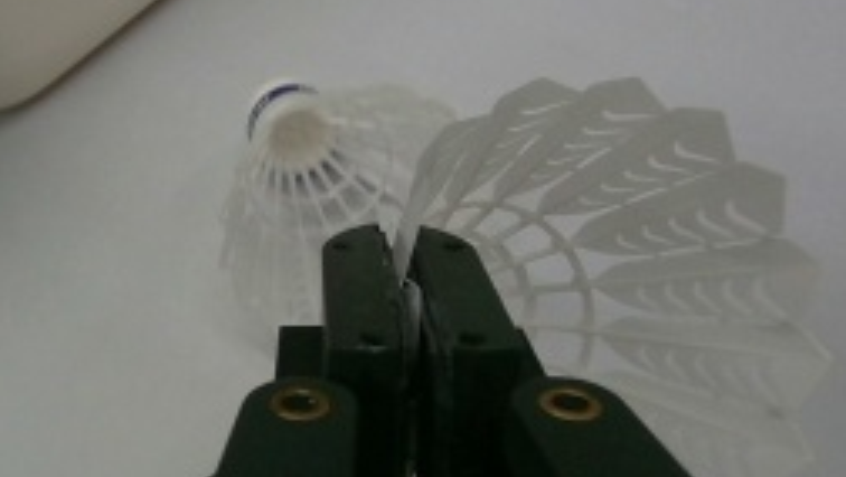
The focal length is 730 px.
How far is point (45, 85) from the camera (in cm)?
27.6
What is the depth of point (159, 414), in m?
0.183
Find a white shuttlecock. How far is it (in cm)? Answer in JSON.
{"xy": [605, 203], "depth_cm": 14.9}
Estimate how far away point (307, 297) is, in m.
0.191
